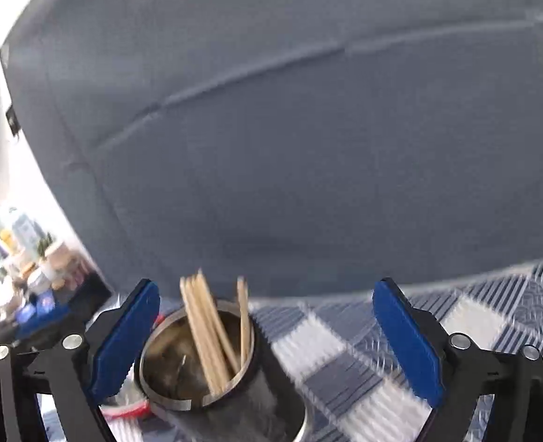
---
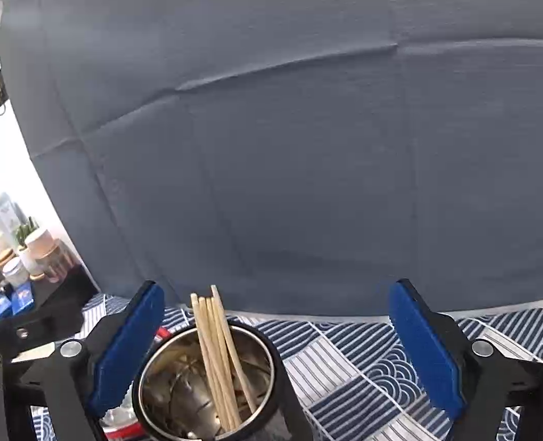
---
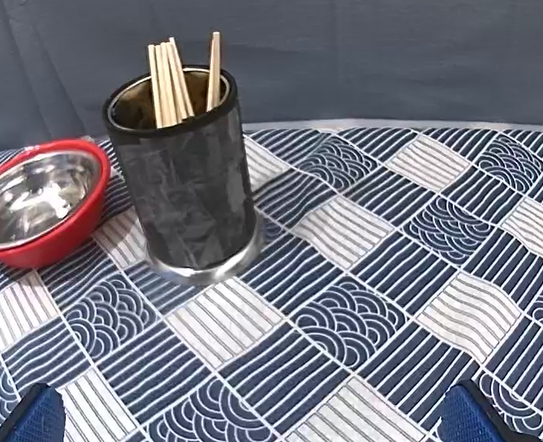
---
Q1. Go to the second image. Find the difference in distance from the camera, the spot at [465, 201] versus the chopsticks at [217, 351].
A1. 1.4 in

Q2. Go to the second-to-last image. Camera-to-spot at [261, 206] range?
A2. 12.9 in

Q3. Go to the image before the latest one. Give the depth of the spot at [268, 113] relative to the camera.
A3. 10.6 in

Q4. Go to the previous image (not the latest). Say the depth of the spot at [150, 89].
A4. 11.4 in

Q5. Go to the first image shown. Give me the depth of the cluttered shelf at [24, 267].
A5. 22.6 in

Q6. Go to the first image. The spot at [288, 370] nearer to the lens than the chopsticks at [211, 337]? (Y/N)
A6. N

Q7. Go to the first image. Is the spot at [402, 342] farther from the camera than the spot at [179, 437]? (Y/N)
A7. N

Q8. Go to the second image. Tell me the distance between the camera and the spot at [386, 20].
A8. 7.7 in

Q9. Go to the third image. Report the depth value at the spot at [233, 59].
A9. 20.6 in

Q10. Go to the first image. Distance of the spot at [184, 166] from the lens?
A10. 13.0 in

